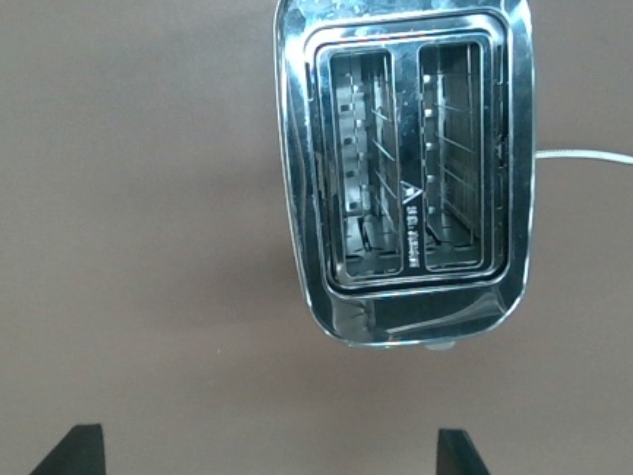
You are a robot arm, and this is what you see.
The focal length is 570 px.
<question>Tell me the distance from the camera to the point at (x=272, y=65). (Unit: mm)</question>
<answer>503</answer>
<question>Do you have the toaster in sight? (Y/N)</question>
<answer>Y</answer>
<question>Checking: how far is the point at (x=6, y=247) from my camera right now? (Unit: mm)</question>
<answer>546</answer>
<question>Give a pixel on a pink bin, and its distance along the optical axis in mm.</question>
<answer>not in the image</answer>
